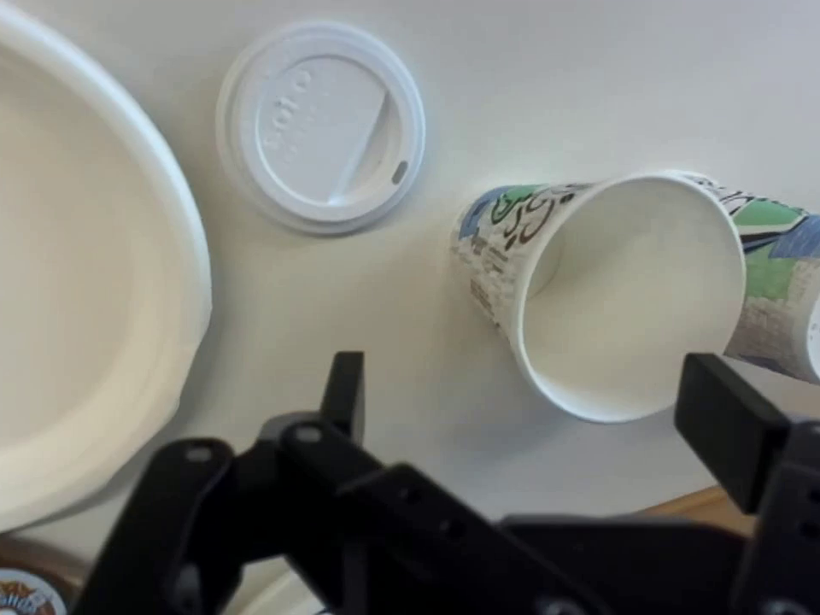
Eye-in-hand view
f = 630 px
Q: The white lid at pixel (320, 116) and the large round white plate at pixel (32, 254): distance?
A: Measured in 3D, the distance from the white lid at pixel (320, 116) to the large round white plate at pixel (32, 254) is 13 centimeters.
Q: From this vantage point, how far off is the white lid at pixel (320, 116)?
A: From where the picture was taken, the white lid at pixel (320, 116) is about 26 centimeters away.
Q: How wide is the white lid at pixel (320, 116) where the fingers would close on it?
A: The span of the white lid at pixel (320, 116) from edge to edge is 9 centimeters.
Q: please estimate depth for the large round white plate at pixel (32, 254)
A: The estimated depth of the large round white plate at pixel (32, 254) from the camera is 26 centimeters.
